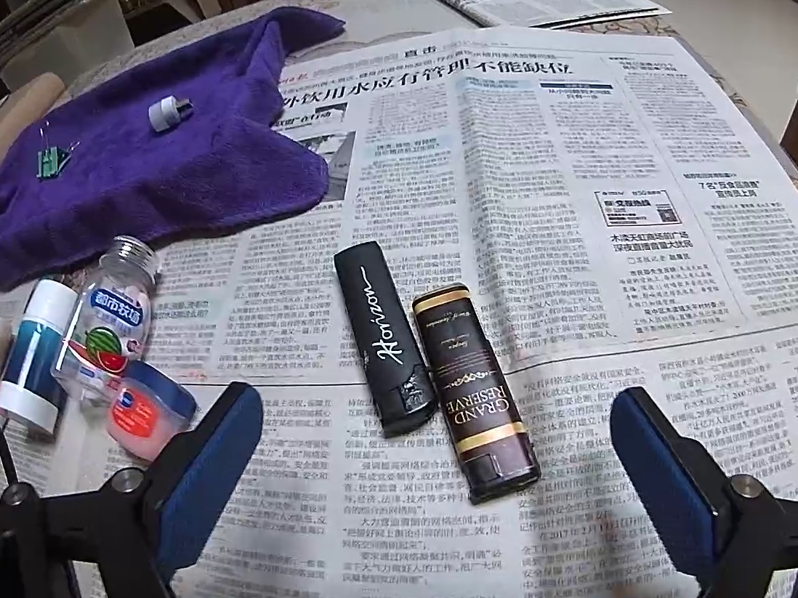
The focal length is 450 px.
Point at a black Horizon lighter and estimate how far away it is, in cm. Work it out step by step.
Location: (385, 337)
Edge pixels: (357, 347), (410, 329)
Apparent size = √((410 − 357)² + (347 − 329)²) = 56 px
Real size ≈ 2.1 cm
Depth = focal length × real size / apparent size = 450 × 2.1 / 56 = 16.9 cm
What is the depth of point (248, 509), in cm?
13.4
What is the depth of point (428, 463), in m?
0.141
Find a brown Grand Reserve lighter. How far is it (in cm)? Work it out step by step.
Location: (475, 386)
Edge pixels: (439, 403), (505, 381)
Apparent size = √((505 − 439)² + (403 − 381)²) = 70 px
Real size ≈ 2.3 cm
Depth = focal length × real size / apparent size = 450 × 2.3 / 70 = 14.8 cm
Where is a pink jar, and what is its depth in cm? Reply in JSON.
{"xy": [147, 413], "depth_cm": 14.1}
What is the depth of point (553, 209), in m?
0.200
